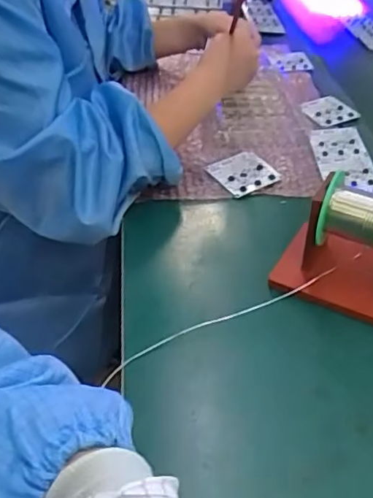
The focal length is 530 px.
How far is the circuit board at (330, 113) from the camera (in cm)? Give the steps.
Edges: (300, 105), (360, 115)
Physical span ≈ 8.9 cm
Apparent span = √((360 - 300)² + (115 - 105)²) = 61 px
Depth = focal length × physical span / apparent span = 530 × 8.9 / 61 = 77.3 cm
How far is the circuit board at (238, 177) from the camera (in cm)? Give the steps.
Edges: (205, 167), (281, 177)
Physical span ≈ 9.0 cm
Apparent span = √((281 - 205)² + (177 - 167)²) = 77 px
Depth = focal length × physical span / apparent span = 530 × 9.0 / 77 = 61.9 cm
